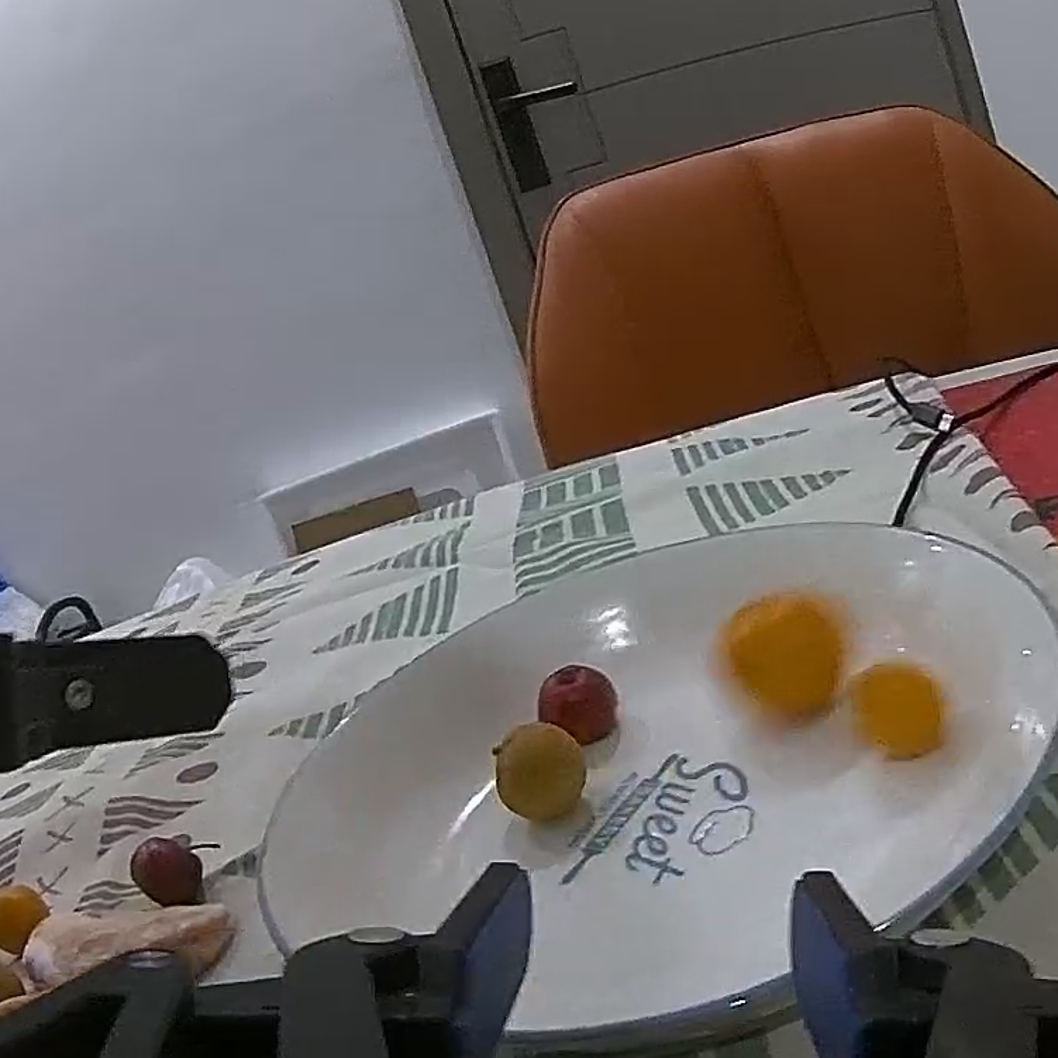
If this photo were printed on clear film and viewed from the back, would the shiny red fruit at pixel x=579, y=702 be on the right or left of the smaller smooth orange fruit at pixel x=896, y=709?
right
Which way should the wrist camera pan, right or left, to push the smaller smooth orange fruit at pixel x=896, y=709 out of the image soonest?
left
